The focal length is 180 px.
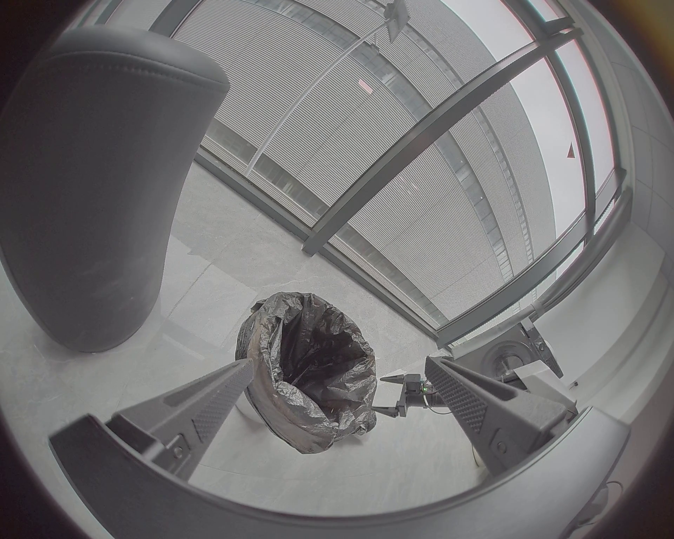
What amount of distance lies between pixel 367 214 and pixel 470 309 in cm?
132.7

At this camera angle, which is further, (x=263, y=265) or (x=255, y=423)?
(x=263, y=265)

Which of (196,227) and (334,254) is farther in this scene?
(334,254)

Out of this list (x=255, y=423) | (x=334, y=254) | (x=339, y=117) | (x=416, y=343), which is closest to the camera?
(x=255, y=423)

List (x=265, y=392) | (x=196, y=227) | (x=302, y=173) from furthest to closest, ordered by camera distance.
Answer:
(x=302, y=173)
(x=196, y=227)
(x=265, y=392)

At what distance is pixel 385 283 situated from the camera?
1180 millimetres

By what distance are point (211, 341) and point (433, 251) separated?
3.761 ft

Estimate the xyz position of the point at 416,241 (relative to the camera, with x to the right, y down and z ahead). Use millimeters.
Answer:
(450, -165, 992)

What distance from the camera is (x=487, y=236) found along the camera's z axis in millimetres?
965

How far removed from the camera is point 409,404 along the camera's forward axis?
39.3cm

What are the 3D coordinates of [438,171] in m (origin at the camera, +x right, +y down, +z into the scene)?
(0.490, -0.482, 0.754)

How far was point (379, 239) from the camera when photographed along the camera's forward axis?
985mm

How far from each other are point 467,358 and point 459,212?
1341 millimetres

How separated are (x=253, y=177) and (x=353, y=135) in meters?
0.519

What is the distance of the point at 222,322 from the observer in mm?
413

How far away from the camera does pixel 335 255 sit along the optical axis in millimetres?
985

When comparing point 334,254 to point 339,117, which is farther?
point 334,254

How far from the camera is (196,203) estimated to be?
55.2cm

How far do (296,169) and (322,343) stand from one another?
78.3cm

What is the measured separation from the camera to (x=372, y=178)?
2.301ft

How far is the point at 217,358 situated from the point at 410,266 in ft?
3.533

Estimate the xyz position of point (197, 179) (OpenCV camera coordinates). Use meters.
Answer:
(-0.612, -0.394, 0.611)

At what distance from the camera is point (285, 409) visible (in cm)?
17.4
